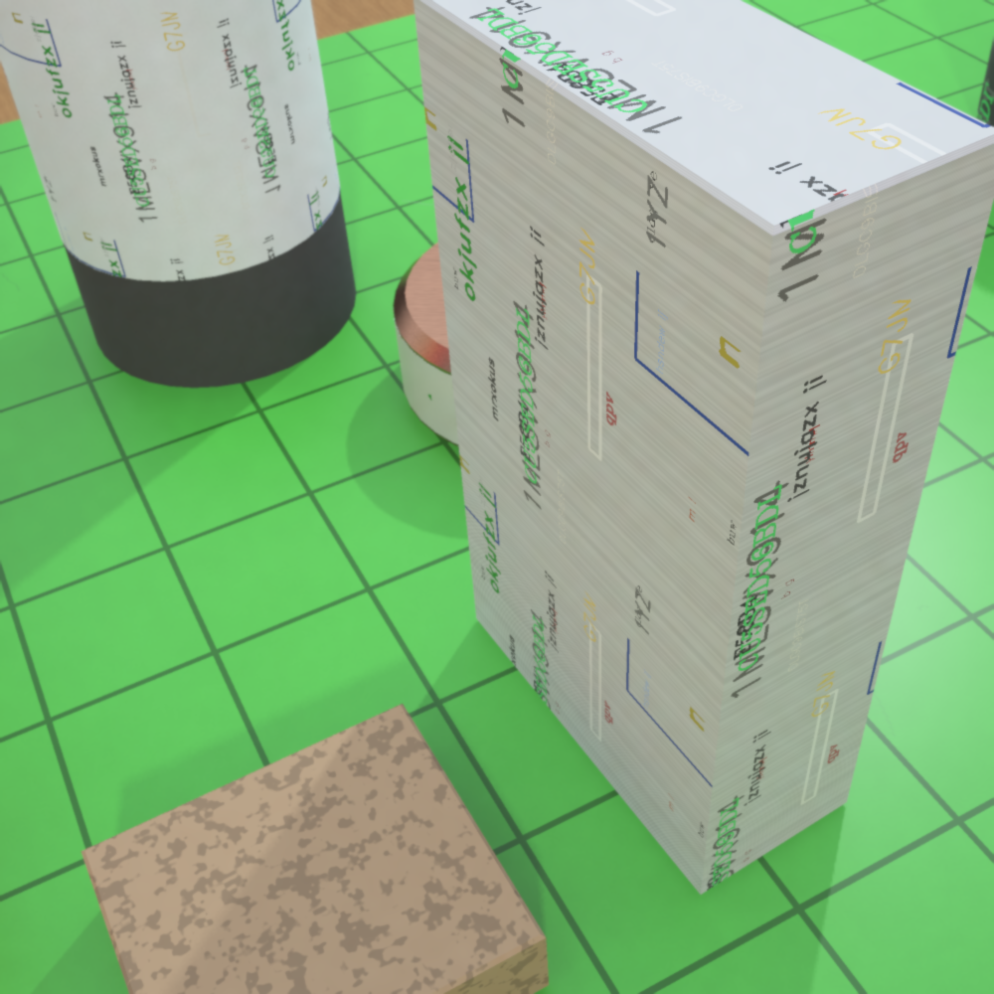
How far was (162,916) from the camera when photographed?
0.245 metres

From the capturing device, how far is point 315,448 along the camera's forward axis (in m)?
0.374

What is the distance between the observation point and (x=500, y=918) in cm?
24.1

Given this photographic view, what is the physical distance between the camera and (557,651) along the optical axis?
0.920ft

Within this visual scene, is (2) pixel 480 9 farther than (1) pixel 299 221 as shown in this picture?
No

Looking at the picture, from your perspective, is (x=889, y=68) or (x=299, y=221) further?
(x=889, y=68)

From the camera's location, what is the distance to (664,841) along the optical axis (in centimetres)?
27.0

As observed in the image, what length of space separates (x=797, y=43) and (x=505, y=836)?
0.172m

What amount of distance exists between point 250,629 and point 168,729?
34mm

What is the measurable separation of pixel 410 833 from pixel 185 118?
7.78 inches

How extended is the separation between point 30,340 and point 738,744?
0.291 metres

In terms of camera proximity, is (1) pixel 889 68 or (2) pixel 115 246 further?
(1) pixel 889 68

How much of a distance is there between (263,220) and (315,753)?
0.550 ft

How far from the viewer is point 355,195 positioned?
477 mm

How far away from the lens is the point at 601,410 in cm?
21.4

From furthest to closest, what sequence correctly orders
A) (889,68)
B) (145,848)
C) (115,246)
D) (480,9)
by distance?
1. (889,68)
2. (115,246)
3. (145,848)
4. (480,9)

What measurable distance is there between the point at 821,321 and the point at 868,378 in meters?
0.019

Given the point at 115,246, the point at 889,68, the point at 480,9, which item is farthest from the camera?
the point at 889,68

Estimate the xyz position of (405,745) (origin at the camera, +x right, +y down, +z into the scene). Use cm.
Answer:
(-2.0, 5.3, 27.1)

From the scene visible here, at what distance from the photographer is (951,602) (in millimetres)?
318

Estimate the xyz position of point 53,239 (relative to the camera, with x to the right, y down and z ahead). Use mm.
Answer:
(-163, -94, 466)

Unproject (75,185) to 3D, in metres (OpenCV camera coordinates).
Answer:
(-0.118, -0.087, 0.356)

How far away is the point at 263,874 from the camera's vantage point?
25.1 centimetres
